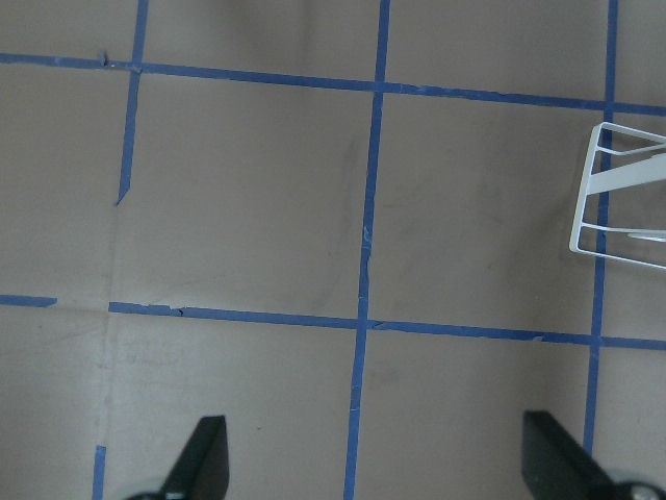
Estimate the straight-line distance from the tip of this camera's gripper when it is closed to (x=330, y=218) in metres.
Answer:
0.335

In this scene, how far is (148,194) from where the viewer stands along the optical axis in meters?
0.479

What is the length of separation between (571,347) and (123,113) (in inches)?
19.90

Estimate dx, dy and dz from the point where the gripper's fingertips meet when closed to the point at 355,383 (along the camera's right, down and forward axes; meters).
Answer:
(0.008, 0.075, 0.320)

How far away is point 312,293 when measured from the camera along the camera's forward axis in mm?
481

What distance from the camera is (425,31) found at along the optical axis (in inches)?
19.26

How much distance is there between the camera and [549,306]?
487 millimetres

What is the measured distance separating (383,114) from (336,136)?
0.053 meters

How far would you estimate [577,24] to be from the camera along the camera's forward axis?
49.3cm

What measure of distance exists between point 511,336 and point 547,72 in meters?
0.271

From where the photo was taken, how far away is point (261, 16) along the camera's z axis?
1.591 feet

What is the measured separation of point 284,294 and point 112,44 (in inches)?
11.89

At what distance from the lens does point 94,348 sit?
475mm

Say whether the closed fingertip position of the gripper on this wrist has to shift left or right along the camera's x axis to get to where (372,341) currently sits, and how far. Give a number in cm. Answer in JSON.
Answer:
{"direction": "right", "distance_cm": 2.5}

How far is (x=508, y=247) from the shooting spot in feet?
1.598

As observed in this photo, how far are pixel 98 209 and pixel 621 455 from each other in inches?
22.74

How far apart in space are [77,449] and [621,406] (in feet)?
1.780

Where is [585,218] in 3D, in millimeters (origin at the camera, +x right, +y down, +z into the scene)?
(252, -32, 488)

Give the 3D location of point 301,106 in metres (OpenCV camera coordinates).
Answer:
(-0.034, -0.143, 0.485)

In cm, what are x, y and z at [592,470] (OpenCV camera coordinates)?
(5.9, 5.1, 11.1)

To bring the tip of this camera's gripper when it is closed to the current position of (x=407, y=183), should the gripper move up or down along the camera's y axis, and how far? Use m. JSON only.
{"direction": "up", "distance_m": 0.124}

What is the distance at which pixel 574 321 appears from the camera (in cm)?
48.7
